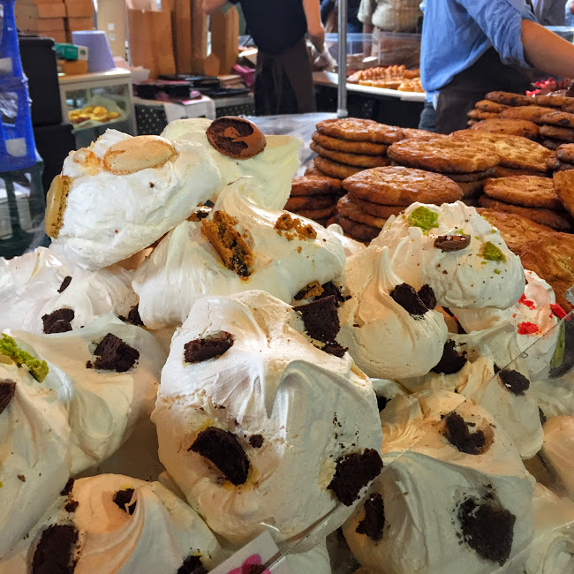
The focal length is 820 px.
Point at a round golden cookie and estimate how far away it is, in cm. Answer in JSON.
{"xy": [402, 186], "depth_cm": 76.9}
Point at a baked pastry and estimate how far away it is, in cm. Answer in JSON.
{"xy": [267, 419], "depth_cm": 44.2}
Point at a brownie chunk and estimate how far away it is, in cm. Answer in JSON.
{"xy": [487, 530], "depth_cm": 45.7}
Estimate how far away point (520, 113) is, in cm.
104.9
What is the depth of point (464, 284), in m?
0.560
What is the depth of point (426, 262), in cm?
56.6
